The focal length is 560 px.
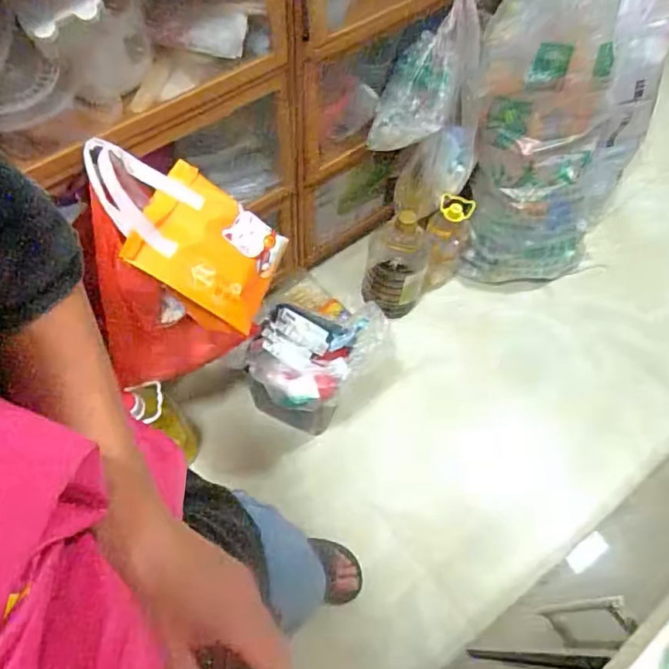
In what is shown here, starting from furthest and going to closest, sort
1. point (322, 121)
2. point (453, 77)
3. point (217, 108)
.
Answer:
point (322, 121), point (453, 77), point (217, 108)

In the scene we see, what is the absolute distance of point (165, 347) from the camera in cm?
112.8

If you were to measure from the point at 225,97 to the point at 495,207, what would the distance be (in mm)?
791

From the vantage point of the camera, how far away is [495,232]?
4.952 ft

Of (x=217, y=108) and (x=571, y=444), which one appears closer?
(x=217, y=108)

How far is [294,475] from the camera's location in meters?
1.369

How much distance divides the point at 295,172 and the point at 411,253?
359 millimetres

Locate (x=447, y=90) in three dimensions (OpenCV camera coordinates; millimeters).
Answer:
(237, -516, 1162)

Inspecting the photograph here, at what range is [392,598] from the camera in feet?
4.072

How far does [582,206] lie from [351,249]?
2.091ft

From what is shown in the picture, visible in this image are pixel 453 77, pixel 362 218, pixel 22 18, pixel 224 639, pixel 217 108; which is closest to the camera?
pixel 224 639

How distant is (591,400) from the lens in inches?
63.63

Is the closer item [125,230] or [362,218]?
[125,230]

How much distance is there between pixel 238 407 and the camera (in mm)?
1430

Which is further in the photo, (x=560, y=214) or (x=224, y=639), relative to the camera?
(x=560, y=214)

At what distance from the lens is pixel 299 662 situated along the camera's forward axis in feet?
4.023

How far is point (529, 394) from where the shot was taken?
1665 mm

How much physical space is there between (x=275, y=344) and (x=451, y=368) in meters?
0.646

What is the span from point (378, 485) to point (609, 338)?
768mm

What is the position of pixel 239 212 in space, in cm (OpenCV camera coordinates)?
(-16.1, -20.7, 92.9)

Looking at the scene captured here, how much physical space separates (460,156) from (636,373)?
762 millimetres

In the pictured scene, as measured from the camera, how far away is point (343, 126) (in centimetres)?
132.4

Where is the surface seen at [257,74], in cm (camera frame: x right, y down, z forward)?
(-13.9, -46.7, 97.6)
